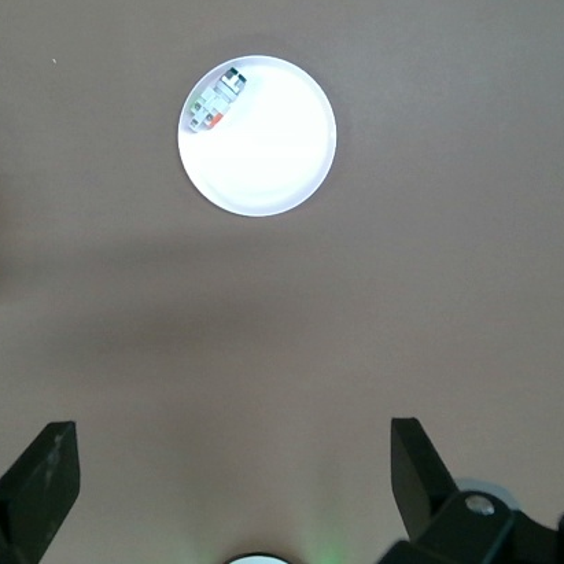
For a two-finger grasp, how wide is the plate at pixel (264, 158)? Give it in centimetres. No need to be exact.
Around 18 centimetres, I'd say.
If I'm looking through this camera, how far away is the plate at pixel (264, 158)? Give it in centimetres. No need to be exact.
Around 64 centimetres.
